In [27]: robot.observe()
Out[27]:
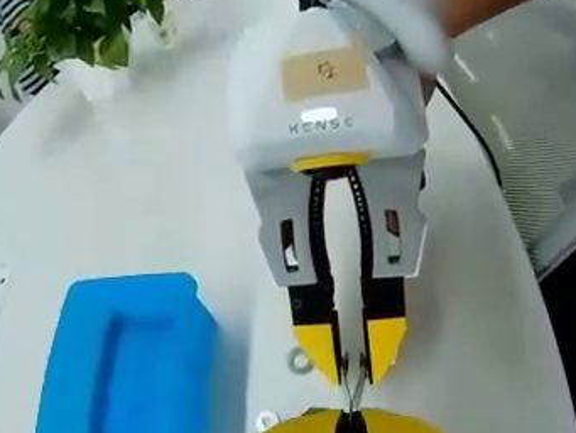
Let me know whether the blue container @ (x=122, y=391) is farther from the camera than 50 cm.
nope
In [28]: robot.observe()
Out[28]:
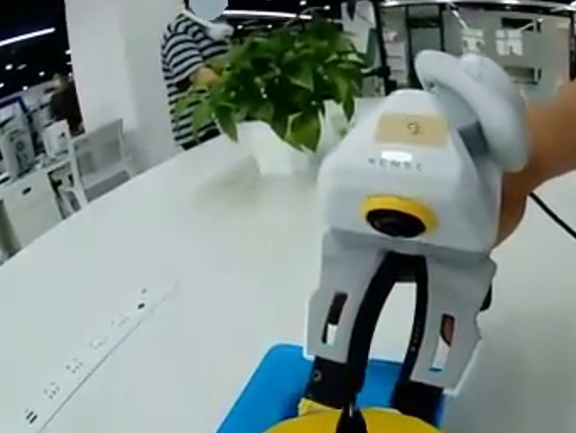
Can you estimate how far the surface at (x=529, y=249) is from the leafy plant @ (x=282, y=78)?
48.6 cm
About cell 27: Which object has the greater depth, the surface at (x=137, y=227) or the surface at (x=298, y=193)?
the surface at (x=137, y=227)
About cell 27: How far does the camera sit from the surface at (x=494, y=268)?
23.3 cm
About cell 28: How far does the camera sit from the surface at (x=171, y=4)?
293.1 cm
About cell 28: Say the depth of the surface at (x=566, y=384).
18.8 cm
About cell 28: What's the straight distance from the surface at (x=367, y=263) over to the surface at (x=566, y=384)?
20.2 cm
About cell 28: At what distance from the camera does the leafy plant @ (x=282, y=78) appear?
61.1 cm
